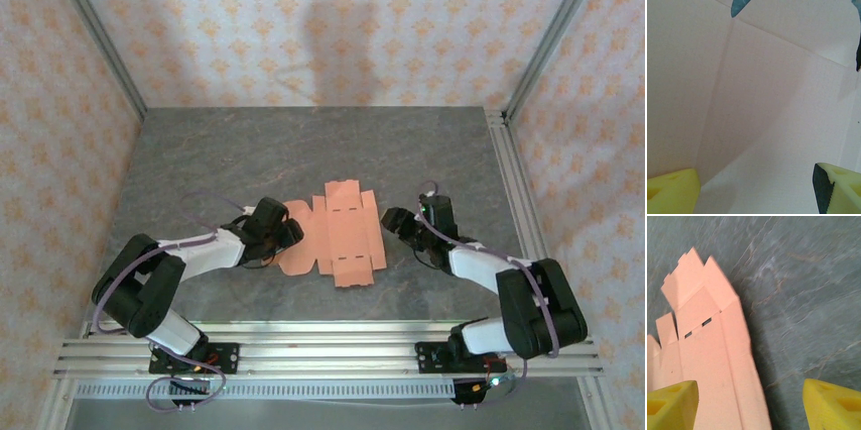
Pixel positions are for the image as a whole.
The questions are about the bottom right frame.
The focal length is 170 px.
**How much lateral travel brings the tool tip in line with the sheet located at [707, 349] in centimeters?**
5 left

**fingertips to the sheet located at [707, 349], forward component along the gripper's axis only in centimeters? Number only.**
9

